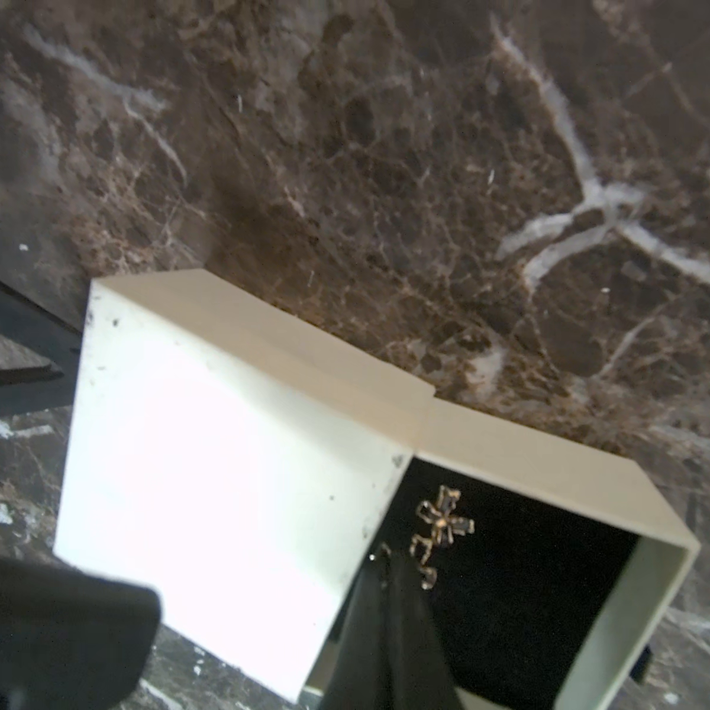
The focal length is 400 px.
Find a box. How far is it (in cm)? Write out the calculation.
Pixel: (250, 445)
Endpoints: (74, 408), (635, 658)
Apparent size = sqrt((635 - 74)^2 + (658 - 408)^2) = 614 px
Actual size ≈ 13.9 cm
Depth = focal length * actual size / apparent size = 400 * 13.9 / 614 = 9.1 cm
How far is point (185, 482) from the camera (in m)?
0.093
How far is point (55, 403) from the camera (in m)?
0.125
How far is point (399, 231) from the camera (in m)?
0.107
